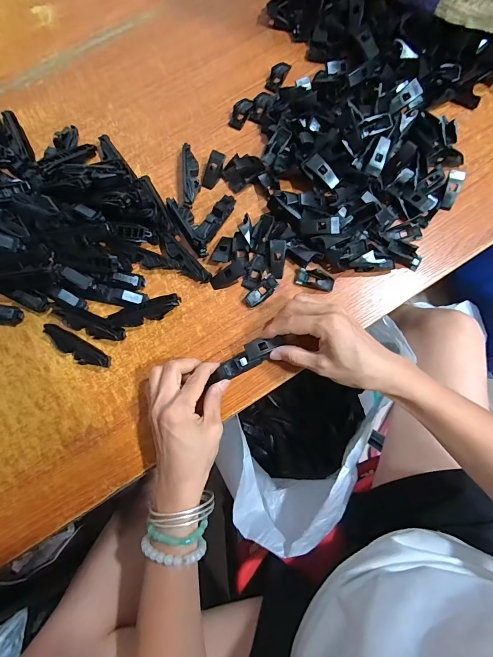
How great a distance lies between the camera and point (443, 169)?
385 mm

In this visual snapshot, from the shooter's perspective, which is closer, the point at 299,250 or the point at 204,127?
the point at 299,250

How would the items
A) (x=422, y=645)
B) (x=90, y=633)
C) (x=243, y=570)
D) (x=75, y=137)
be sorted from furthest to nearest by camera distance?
1. (x=243, y=570)
2. (x=75, y=137)
3. (x=90, y=633)
4. (x=422, y=645)

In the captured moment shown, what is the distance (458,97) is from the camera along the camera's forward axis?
40.9cm

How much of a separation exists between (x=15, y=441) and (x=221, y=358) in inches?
8.88

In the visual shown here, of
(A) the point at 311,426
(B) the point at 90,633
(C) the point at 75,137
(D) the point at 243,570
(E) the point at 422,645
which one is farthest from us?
(A) the point at 311,426

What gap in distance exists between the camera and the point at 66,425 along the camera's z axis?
344 mm

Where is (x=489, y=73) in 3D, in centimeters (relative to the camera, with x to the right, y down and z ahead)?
(29.0, -30.4, 39.7)

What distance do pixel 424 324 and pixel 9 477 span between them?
53.9 centimetres

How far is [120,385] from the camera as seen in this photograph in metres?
0.352

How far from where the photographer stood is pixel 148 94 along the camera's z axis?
425 millimetres

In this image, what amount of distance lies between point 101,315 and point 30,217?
12.7cm

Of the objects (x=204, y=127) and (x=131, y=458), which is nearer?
(x=131, y=458)

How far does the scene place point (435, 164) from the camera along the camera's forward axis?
0.387 meters

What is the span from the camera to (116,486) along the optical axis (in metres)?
0.332

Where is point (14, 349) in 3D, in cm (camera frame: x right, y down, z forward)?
(-25.1, 2.3, 36.0)

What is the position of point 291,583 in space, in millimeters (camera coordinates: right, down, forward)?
(64, 364, 474)

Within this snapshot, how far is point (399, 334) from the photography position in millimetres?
443

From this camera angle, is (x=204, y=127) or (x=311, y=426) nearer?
(x=204, y=127)

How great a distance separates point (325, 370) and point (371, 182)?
0.223m

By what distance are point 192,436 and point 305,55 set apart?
47.9 centimetres

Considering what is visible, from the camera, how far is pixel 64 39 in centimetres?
43.8

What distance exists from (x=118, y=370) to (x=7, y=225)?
19.3 cm
